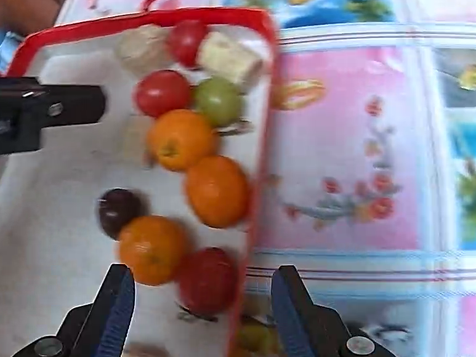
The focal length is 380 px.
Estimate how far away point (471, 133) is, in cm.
17.2
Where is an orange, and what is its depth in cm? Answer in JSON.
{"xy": [218, 190], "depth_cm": 17.8}
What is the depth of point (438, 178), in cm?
17.2
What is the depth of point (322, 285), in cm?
17.6
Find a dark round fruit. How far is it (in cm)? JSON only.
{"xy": [119, 207], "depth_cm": 19.9}
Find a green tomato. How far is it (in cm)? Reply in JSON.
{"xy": [218, 98], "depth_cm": 20.8}
